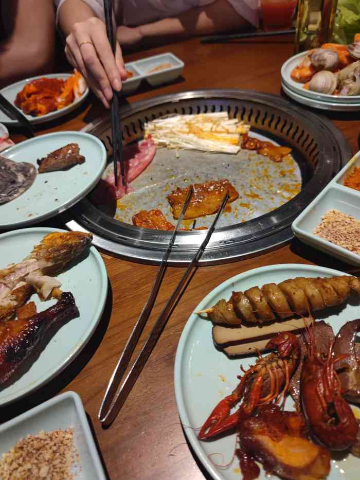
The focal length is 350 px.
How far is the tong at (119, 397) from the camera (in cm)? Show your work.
Edges: (227, 193), (103, 427)
Real size ≈ 25.2 cm
Apparent size = √((227 - 103)² + (427 - 193)²) = 265 px
Depth = focal length × real size / apparent size = 350 × 25.2 / 265 = 33.3 cm
